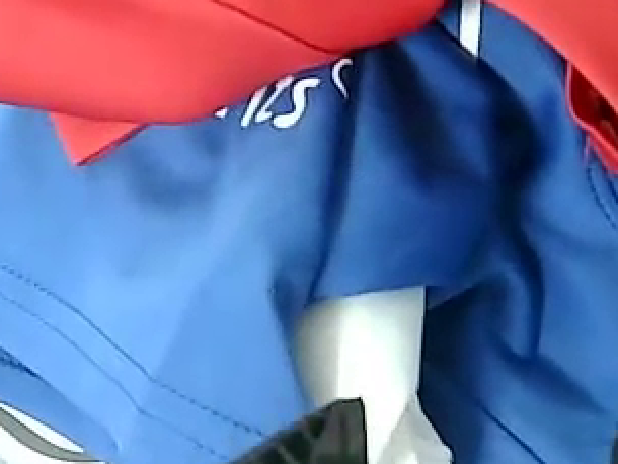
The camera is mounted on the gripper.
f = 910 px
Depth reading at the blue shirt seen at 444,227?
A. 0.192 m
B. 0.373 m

A.

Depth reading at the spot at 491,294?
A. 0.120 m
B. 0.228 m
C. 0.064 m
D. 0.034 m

B.

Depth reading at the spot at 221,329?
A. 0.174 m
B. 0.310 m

A.

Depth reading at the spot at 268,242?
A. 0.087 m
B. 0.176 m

B.

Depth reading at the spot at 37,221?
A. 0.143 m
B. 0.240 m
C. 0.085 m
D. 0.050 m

B.

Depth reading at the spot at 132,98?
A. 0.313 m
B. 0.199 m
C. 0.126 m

B.

